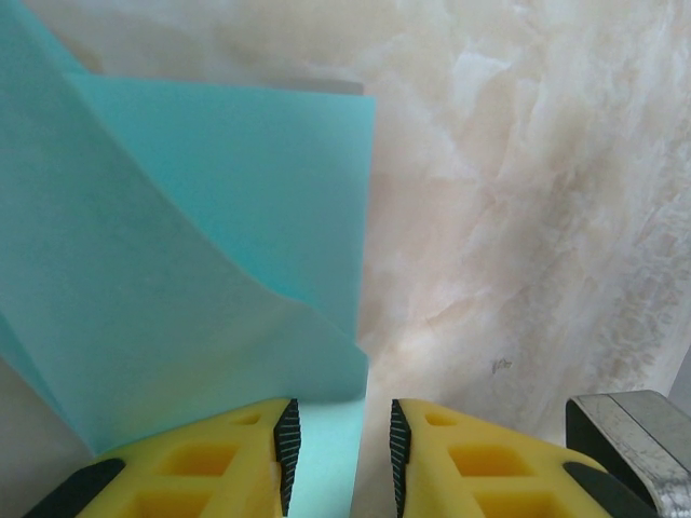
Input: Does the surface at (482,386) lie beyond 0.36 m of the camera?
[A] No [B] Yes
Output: A
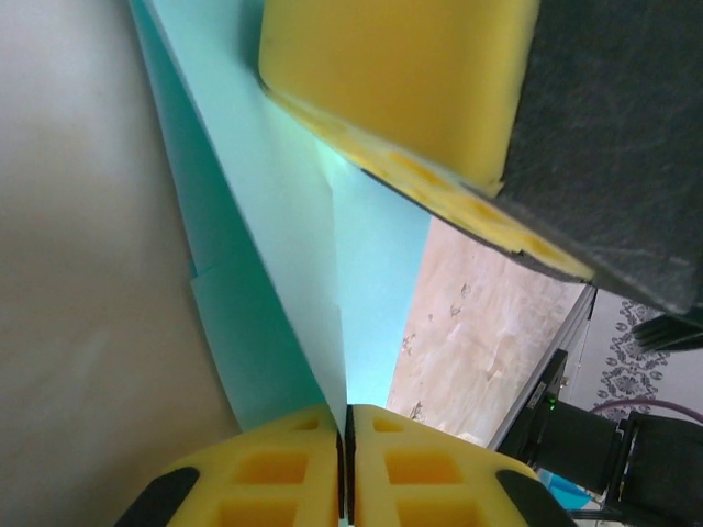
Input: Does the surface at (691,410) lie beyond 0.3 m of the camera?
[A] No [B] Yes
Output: B
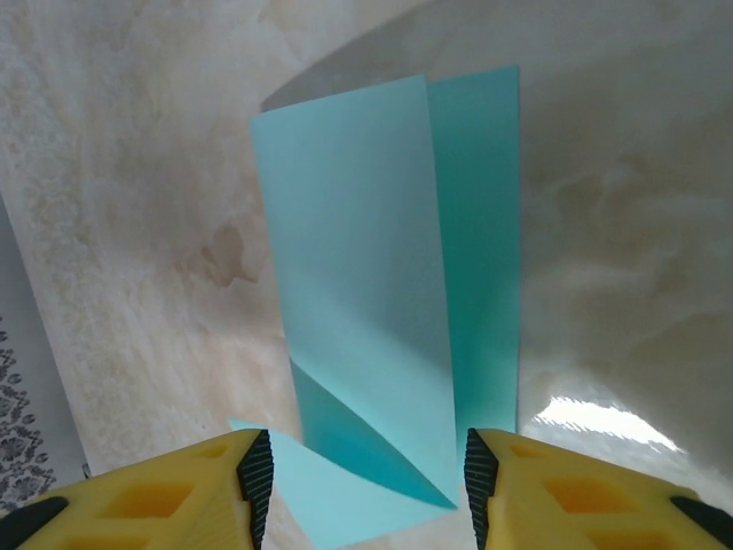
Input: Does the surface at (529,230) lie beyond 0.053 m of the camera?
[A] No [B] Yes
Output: B
